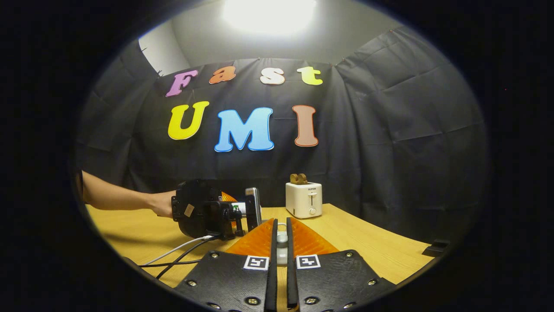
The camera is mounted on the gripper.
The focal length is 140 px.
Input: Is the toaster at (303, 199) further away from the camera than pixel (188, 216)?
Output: yes
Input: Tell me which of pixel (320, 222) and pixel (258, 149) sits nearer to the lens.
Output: pixel (320, 222)
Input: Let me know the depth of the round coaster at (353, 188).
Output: not found
